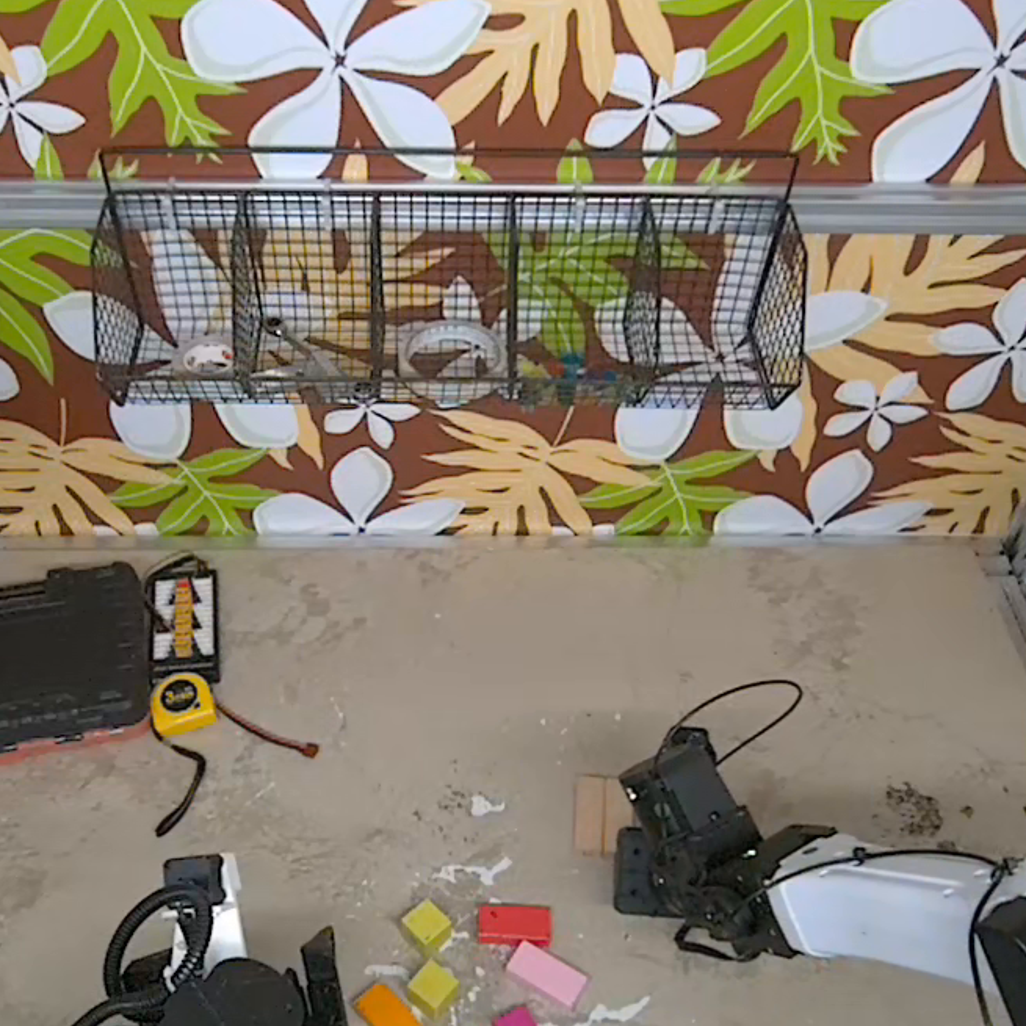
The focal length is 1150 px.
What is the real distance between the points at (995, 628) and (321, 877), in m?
0.732
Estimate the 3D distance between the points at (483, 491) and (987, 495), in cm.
53.8
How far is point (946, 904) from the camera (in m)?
0.561
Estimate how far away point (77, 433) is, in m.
1.158
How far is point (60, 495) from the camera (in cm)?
122.3
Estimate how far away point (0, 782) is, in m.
1.044
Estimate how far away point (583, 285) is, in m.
0.993
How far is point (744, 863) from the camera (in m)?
0.715
